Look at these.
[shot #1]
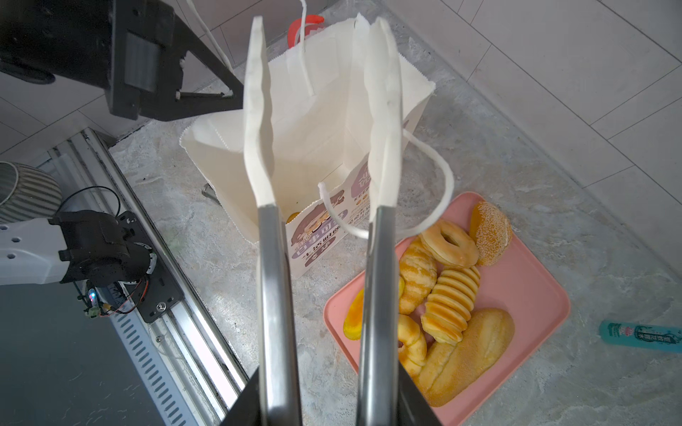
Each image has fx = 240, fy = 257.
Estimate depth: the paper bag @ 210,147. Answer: 23.8 cm.
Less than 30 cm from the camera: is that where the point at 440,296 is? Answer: No.
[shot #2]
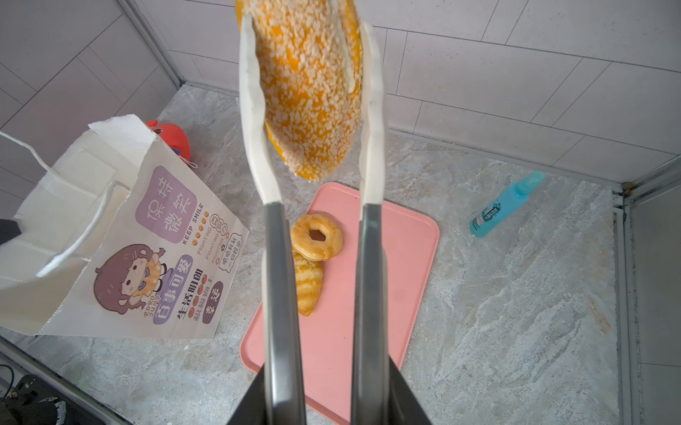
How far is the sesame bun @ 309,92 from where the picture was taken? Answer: 10.1 cm.
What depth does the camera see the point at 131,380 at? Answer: 44.1 cm.
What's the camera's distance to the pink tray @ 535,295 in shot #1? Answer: 43.6 cm.
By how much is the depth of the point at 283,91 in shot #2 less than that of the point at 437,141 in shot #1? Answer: 41.1 cm.
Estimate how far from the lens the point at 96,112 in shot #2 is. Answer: 60.7 cm.
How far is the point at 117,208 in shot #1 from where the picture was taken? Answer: 47.3 cm.
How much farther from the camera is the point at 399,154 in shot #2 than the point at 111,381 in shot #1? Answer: 16.6 cm.
